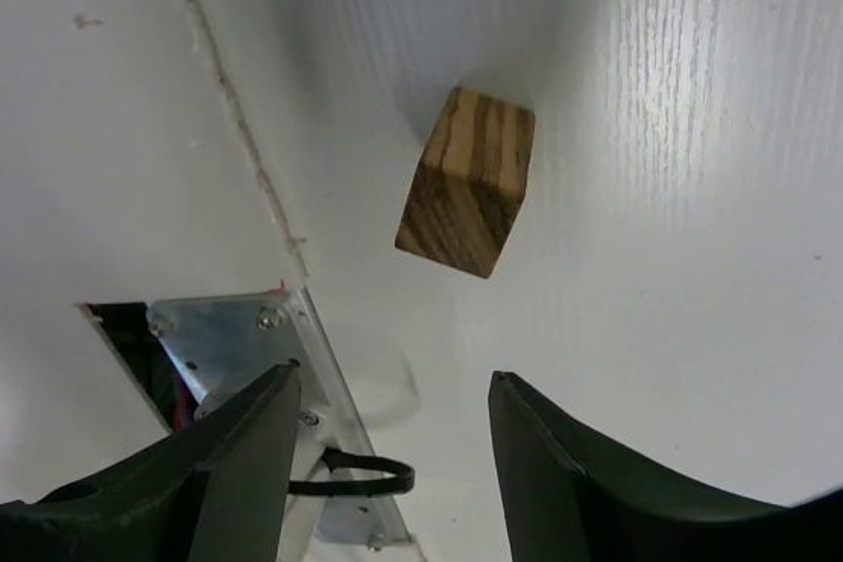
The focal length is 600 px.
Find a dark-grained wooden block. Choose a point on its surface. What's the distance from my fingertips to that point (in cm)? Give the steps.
Where the fingertips would meet: at (388, 380), depth ≈ 14.9 cm
Dark-grained wooden block: at (465, 201), depth ≈ 15.9 cm
Forward = object depth - fingertip depth = 15.9 - 14.9 = 1.0 cm
Right of the fingertips ≈ 2.0 cm
Down from the fingertips ≈ -4.6 cm
Total distance = √(forward² + right² + down²) = √(1.0² + 2.0² + (-4.6)²) = 5.1 cm
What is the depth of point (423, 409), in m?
0.303
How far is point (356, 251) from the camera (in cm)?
25.1
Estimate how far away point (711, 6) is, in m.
0.168
